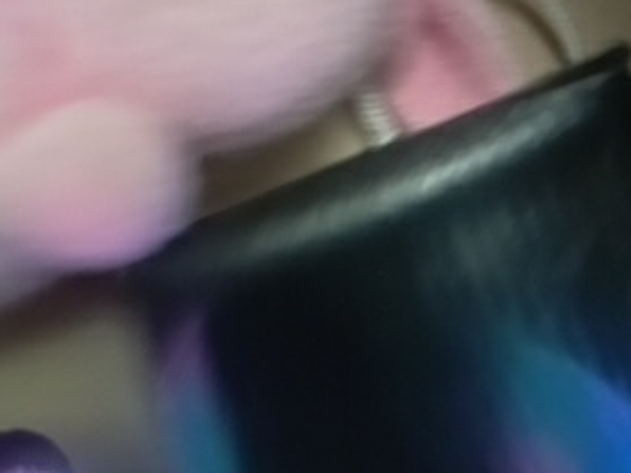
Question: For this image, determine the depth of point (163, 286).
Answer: Seen from the camera, point (163, 286) lies at a depth of 7.8 cm.

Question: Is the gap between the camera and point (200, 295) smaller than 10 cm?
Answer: yes

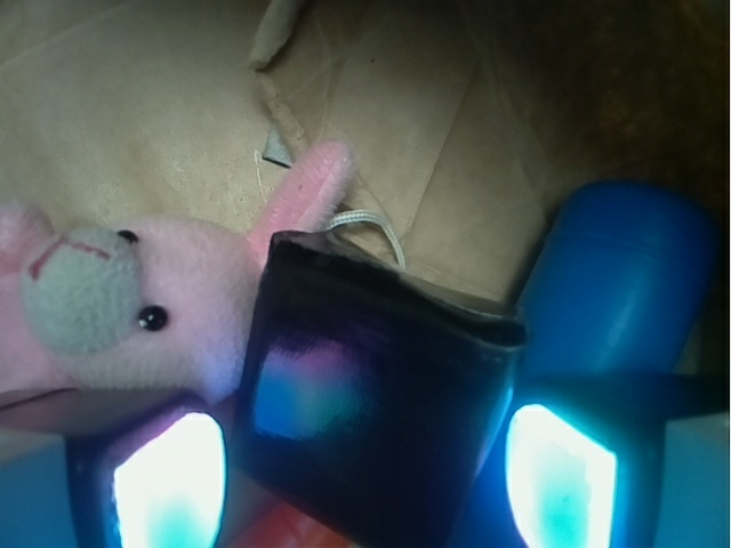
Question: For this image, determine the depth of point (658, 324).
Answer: Seen from the camera, point (658, 324) lies at a depth of 6.5 cm.

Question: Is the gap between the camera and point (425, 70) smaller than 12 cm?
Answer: yes

